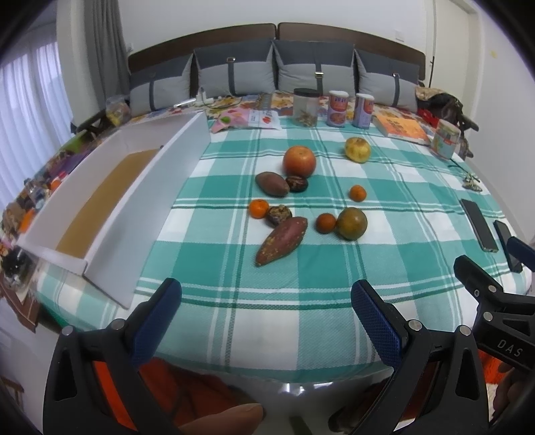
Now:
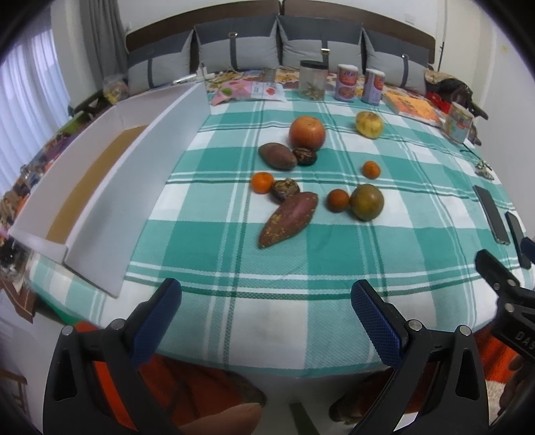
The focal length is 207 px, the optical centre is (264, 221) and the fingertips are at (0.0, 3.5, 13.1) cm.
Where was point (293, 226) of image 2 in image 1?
[285, 247]
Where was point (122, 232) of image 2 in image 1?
[133, 250]
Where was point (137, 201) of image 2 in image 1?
[147, 223]
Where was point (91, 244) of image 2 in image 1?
[107, 260]
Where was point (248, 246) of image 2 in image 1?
[246, 264]
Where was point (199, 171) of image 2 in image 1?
[201, 197]
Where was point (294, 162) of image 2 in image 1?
[287, 189]
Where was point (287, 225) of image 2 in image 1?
[280, 246]
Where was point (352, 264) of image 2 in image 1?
[338, 279]
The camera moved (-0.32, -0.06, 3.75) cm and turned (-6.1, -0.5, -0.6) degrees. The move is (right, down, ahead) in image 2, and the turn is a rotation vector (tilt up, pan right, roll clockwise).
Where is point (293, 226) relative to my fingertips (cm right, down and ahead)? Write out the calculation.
Same point in image 1: (285, 247)
Lens distortion: small
Without the rotation = (285, 247) rotated by (6.1, 0.5, 0.6) degrees = (287, 225)
Disparity in x = 287 - 293 = -6 px, too small to triangulate
Depth: about 23.4 cm
Right of the camera = (x - centre x) * depth / focal length = (293 - 264) * 23.4 / 207 = 3.3 cm
Down from the camera = (y - centre y) * depth / focal length = (226 - 221) * 23.4 / 207 = 0.6 cm
Offset = (right, down, depth) - fingertips = (3.3, 0.6, 23.4) - (0.0, 3.5, 13.1) = (3.3, -2.9, 10.3) cm
Between the fingers? no
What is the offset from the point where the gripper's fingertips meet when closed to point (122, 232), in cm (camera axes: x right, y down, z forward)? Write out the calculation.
Same point in image 1: (133, 250)
Lens distortion: too large to triangulate
Depth: about 22.1 cm
Right of the camera: about -18.4 cm
Down from the camera: about 1.4 cm
Offset = (right, down, depth) - fingertips = (-18.4, 1.4, 22.1) - (0.0, 3.5, 13.1) = (-18.4, -2.1, 9.0) cm
Between the fingers? no
